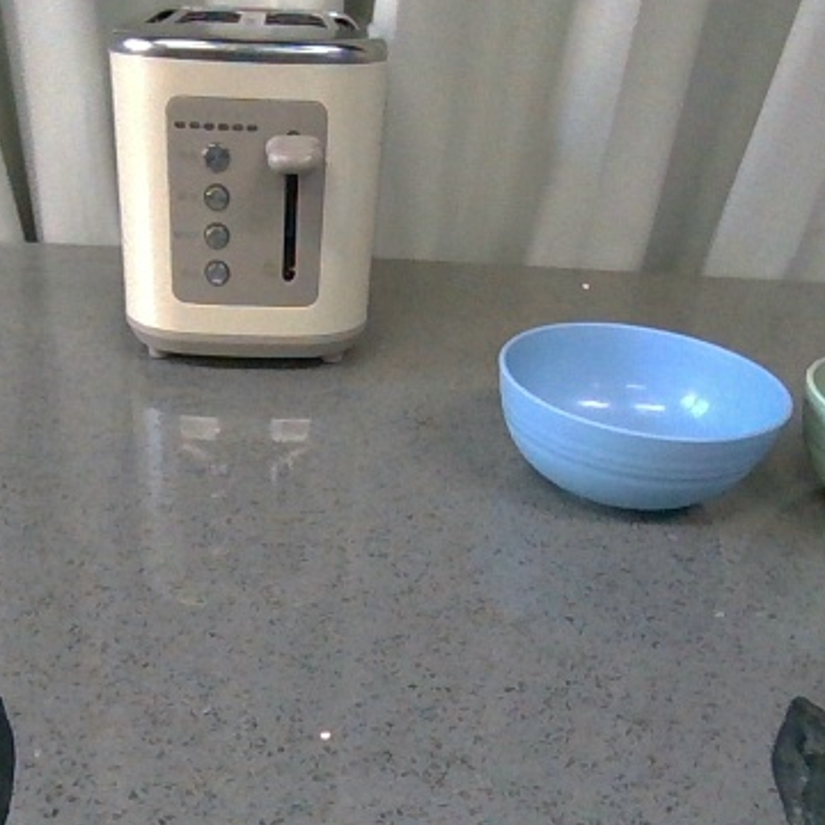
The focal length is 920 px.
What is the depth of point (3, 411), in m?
0.51
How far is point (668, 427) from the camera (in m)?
0.47
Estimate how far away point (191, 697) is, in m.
0.32
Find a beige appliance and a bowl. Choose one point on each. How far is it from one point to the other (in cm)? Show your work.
Beige appliance: pixel (246, 106), depth ≈ 47.5 cm
Bowl: pixel (645, 443), depth ≈ 37.9 cm
Gap in the image plane ≈ 25.3 cm
Depth gap = 47.5 − 37.9 = 9.6 cm
Total distance = √(gap in the image plane² + depth gap²) = √(25.3² + 9.6²) = 27.1 cm
